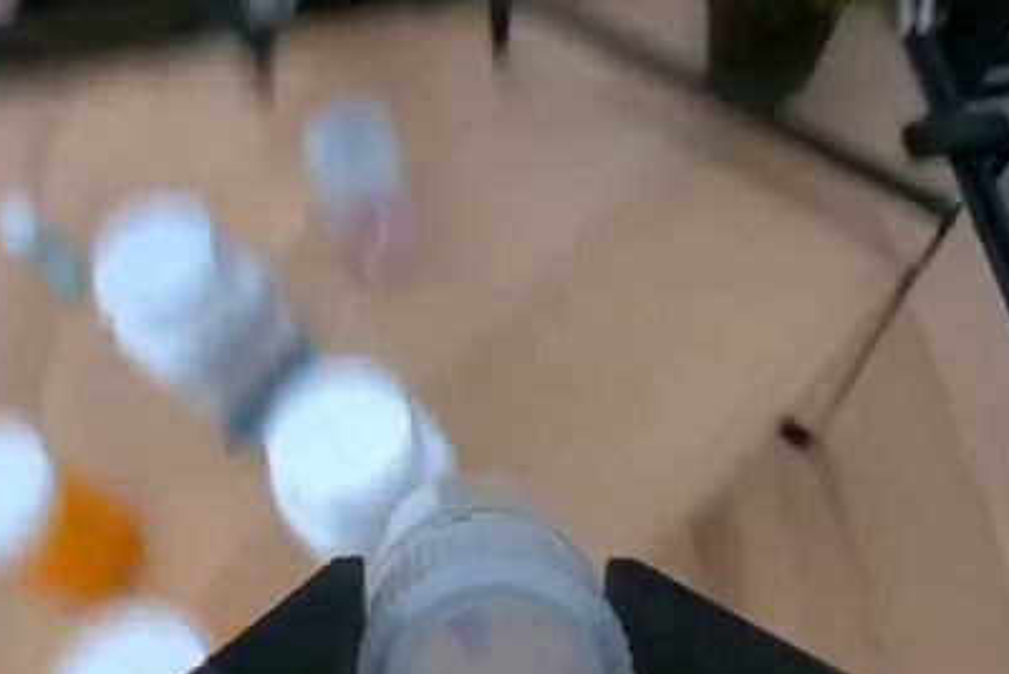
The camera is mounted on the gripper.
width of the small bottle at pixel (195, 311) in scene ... 51 millimeters
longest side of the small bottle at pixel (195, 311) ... 77 millimeters
